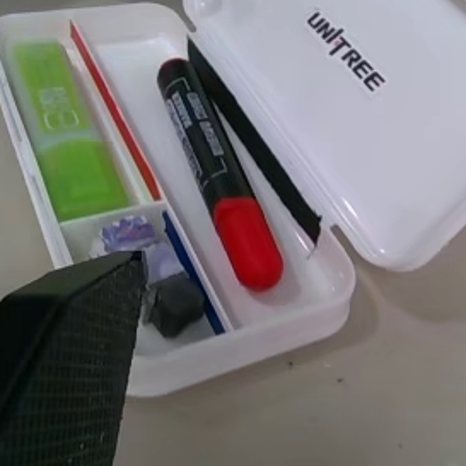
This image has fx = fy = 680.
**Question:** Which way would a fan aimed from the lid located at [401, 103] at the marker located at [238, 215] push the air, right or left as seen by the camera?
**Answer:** left

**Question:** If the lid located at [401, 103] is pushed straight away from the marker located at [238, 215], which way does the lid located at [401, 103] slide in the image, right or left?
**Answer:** right

